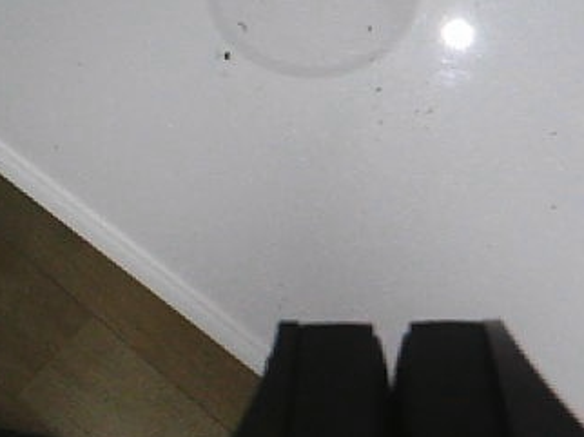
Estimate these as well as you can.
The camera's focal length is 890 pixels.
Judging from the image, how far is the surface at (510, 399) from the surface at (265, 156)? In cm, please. Somewhere around 27.0 centimeters.
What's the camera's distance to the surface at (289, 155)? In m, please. 0.359 meters or so.
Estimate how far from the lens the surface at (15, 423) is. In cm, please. I'd estimate 112.0 centimeters.
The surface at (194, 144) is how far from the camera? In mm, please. 362 millimeters.
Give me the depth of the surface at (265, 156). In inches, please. That's 14.1 inches.
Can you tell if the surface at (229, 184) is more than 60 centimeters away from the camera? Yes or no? No
